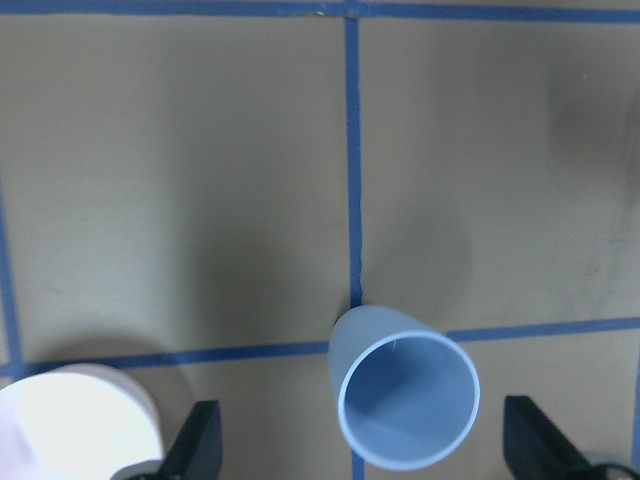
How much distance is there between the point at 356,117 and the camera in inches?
13.56

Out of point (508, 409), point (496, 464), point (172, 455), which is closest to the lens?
point (172, 455)

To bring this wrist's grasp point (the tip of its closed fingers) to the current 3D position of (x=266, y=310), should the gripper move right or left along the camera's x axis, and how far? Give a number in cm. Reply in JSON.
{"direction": "left", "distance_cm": 5.7}

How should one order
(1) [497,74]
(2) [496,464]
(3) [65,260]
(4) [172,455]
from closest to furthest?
(4) [172,455]
(3) [65,260]
(1) [497,74]
(2) [496,464]

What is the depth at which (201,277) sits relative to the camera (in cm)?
34.7

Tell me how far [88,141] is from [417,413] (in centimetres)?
28.8

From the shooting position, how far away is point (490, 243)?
37.4 cm

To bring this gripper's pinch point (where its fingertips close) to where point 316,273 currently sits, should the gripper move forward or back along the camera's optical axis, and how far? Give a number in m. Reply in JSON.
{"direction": "forward", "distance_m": 0.198}

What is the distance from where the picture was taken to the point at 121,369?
0.346m

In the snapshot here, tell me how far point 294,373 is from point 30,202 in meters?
0.230

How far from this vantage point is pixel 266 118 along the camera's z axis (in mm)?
336

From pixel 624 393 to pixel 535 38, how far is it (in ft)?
1.038

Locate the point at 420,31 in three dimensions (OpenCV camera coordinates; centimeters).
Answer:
(7.1, -15.3, 34.1)

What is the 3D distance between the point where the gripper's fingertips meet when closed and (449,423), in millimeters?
142

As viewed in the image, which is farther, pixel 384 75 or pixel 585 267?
pixel 585 267

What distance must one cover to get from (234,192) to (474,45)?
0.693 ft

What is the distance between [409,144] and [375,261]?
0.094 m

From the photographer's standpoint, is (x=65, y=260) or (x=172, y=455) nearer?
(x=172, y=455)

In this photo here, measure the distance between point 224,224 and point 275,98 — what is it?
99mm

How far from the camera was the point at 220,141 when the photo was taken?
13.17 inches

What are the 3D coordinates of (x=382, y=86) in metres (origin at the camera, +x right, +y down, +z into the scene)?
(0.043, -0.114, 0.344)

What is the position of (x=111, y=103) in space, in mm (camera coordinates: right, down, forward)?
(-148, -94, 321)

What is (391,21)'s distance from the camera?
33.8cm

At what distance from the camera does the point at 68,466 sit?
336 millimetres

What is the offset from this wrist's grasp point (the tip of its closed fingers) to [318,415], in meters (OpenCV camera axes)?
(-0.017, 0.085, 0.216)

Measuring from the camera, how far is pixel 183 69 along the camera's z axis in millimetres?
324
